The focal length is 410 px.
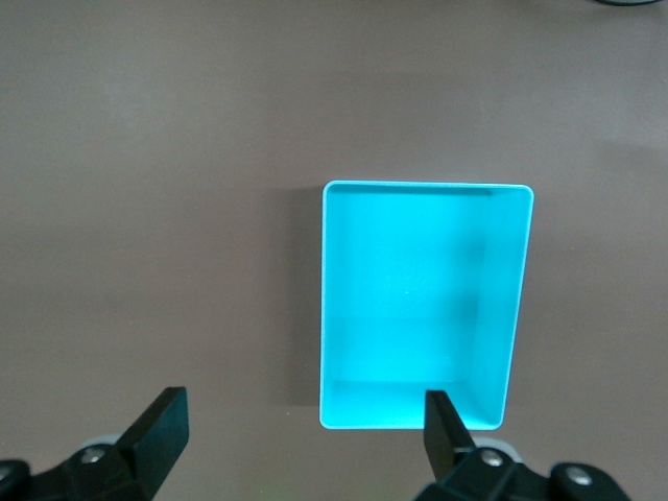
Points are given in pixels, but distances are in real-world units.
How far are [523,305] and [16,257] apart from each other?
73.4 cm

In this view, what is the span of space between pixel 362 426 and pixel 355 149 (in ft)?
1.194

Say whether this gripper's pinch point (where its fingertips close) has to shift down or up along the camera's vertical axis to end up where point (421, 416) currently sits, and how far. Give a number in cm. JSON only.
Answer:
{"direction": "down", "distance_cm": 16.1}

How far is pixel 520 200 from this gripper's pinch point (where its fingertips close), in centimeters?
41.1

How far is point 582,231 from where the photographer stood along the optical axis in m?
0.569

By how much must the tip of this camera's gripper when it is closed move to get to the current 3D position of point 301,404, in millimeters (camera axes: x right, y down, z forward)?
(-44, 176, 460)

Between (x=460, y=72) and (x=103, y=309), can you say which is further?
(x=103, y=309)

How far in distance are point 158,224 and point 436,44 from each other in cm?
44.3

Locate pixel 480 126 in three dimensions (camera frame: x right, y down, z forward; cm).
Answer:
(19.2, -16.7, 53.7)

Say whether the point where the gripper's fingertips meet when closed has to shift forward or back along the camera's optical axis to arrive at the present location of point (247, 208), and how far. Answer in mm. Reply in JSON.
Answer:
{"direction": "forward", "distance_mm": 393}

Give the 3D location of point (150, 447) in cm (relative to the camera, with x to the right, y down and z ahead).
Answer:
(-5.6, 5.8, 12.0)

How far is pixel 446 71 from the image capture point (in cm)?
52.1

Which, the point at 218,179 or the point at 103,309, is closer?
the point at 218,179

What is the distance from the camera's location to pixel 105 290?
58.1 centimetres

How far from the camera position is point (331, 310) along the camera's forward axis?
0.590 meters

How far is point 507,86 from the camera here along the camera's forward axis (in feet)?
1.724

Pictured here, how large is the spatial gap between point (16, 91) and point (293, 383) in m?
0.548

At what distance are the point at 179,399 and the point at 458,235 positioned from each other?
489 mm

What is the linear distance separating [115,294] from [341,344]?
1.109 ft

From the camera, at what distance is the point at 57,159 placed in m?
0.539

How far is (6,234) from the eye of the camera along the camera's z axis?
1.840 ft

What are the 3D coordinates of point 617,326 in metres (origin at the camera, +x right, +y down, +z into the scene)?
(0.421, 0.111, 0.601)

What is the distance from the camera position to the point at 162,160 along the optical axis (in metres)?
0.541

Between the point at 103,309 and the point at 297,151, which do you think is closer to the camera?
the point at 297,151

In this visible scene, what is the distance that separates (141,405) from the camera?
622 mm
